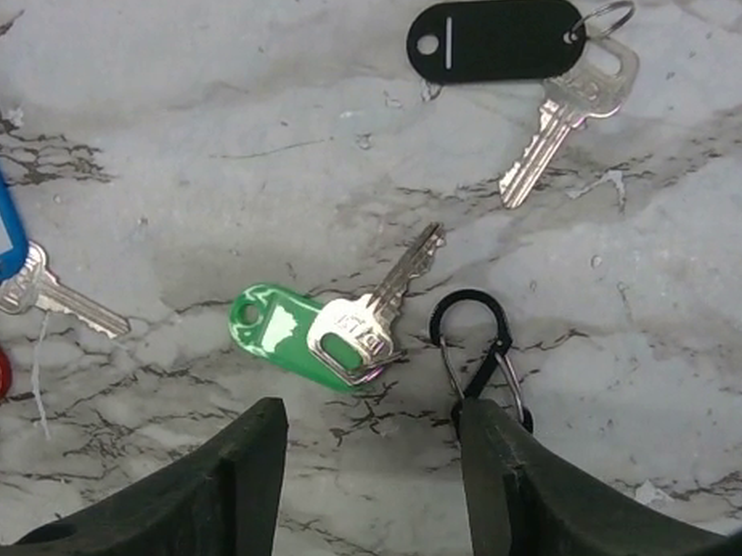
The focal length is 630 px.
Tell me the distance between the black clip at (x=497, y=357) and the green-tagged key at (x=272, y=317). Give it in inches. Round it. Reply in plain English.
The black clip at (x=497, y=357) and the green-tagged key at (x=272, y=317) sit about 3 inches from each other.

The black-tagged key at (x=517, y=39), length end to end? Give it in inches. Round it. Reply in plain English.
Measured along its longest side, the black-tagged key at (x=517, y=39) is about 2 inches.

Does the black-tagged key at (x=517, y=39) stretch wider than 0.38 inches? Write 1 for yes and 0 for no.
1

